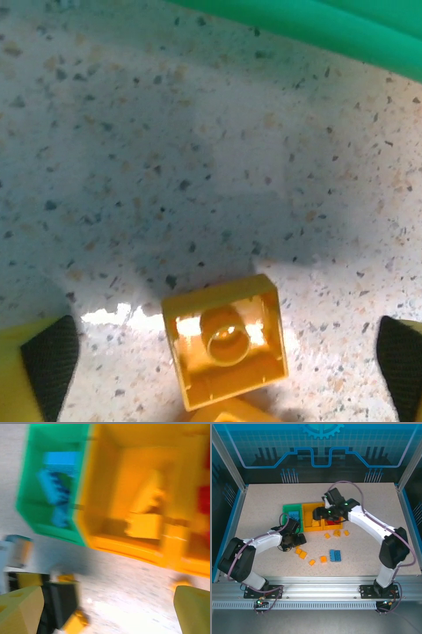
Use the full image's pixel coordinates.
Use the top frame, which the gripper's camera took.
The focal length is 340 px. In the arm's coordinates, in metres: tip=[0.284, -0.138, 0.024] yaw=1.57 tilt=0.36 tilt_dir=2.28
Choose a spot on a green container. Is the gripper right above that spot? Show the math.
Green container: pixel (398, 39)
Where the gripper would land: (225, 332)
Offset right in the picture ≈ 0.028 m
Offset up in the picture ≈ 0.072 m
Picture right, in the arm's axes = (cos(yaw), sin(yaw)) = (cos(1.57), sin(1.57)) = (0.001, 1.000)
Picture up, in the arm's axes = (-sin(yaw), cos(yaw)) = (-1.000, 0.001)
Move = offset right × picture right + offset up × picture up = 0.028 × (0.001, 1.000) + 0.072 × (-1.000, 0.001) = (-0.072, 0.028) m
Target = tip + move = (0.284, -0.138) + (-0.072, 0.028) = (0.212, -0.110) m
Length of the move = √((-0.072)² + 0.028²) = 0.077 m
Lined up (within 0.02 m)? 0.077 ≥ 0.02, so no
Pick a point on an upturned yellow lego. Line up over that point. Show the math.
Upturned yellow lego: pixel (224, 352)
Where the gripper would land: (225, 332)
Offset right in the picture ≈ 0.000 m
Offset up in the picture ≈ -0.007 m
Picture right, in the arm's axes = (cos(yaw), sin(yaw)) = (cos(1.57), sin(1.57)) = (0.001, 1.000)
Picture up, in the arm's axes = (-sin(yaw), cos(yaw)) = (-1.000, 0.001)
Move = offset right × picture right + offset up × picture up = 0.000 × (0.001, 1.000) + (-0.007) × (-1.000, 0.001) = (0.007, 0.000) m
Target = tip + move = (0.284, -0.138) + (0.007, 0.000) = (0.291, -0.138) m
Length of the move = √(0.007² + 0.000²) = 0.007 m
Lined up before moving (within 0.02 m)? 0.007 < 0.02, so yes
